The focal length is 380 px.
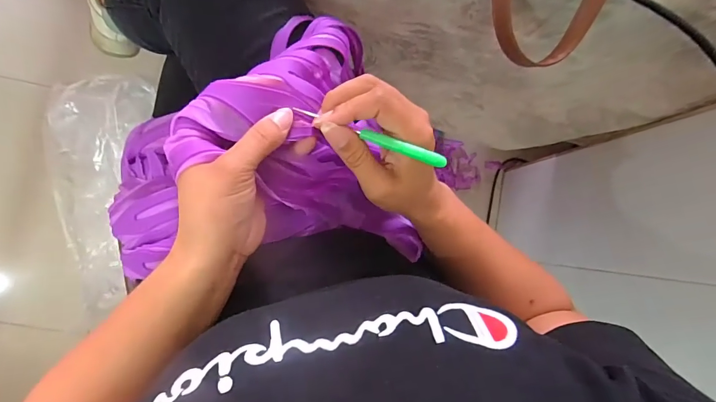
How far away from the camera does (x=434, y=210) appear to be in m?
0.32

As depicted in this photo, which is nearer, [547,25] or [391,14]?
[547,25]

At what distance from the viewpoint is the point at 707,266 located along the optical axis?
1.665ft

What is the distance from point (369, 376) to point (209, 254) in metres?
0.12

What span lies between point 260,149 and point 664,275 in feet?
2.09

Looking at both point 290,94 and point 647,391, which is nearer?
point 647,391

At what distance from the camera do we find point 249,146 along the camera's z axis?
24.6 centimetres

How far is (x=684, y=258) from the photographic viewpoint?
54.0 centimetres

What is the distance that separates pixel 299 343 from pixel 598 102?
1.914 feet

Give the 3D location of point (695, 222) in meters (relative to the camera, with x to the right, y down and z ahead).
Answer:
(0.445, 0.027, 0.515)

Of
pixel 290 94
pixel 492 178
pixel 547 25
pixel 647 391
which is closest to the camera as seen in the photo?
pixel 647 391

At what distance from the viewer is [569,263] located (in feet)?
2.53

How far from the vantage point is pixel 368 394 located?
19.9 cm

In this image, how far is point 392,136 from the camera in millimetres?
262

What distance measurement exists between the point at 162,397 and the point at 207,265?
7.7cm

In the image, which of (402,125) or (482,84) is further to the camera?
(482,84)

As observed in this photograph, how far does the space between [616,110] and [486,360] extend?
0.55m

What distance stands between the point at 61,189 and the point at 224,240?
98.5cm

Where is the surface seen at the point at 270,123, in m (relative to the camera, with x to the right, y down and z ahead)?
(-0.060, -0.054, 0.259)

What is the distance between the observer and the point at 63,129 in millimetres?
698

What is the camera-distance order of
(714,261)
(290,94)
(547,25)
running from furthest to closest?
(714,261)
(547,25)
(290,94)

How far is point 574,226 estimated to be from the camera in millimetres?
769

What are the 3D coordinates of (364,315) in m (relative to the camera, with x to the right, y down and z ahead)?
(0.004, 0.072, 0.240)
